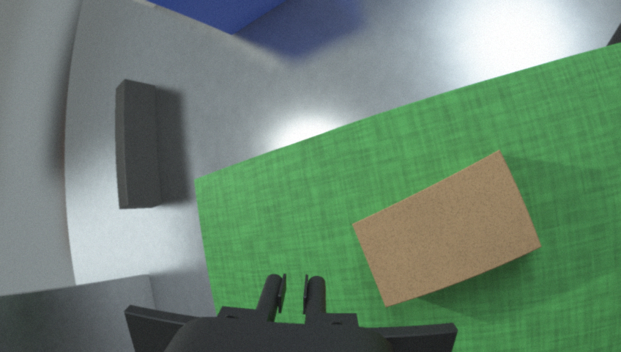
[request] tcp to the box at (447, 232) along the approach axis, how far
In cm, please. Round it. Reply in plain English.
[reply] Roughly 9 cm.
[request] tcp to the surface at (608, 282) along the approach axis, how far
In cm, please. Round it. Reply in plain English.
[reply] Roughly 4 cm.
[request] tcp to the surface at (450, 166) along the approach axis, how far
In cm, please. Round it. Reply in plain English.
[reply] Roughly 15 cm.
[request] tcp to the surface at (569, 78) along the approach axis, how far
In cm, please. Round it. Reply in plain English.
[reply] Roughly 10 cm.
[request] Give the horizontal offset in the image from the fingertips to the box. In cm, please. Round it. Reply in plain English.
[reply] Best guess: 12 cm to the right.
[request] Looking at this frame, should the TCP go left to align with the surface at (450, 166)? Reply YES or NO.
[reply] NO.
[request] Which way and how far, horizontally and vertically, to line the fingers up with the surface at (569, 78)? In cm, please. Round it. Reply in plain English.
[reply] 25 cm to the right and 13 cm up, roughly.
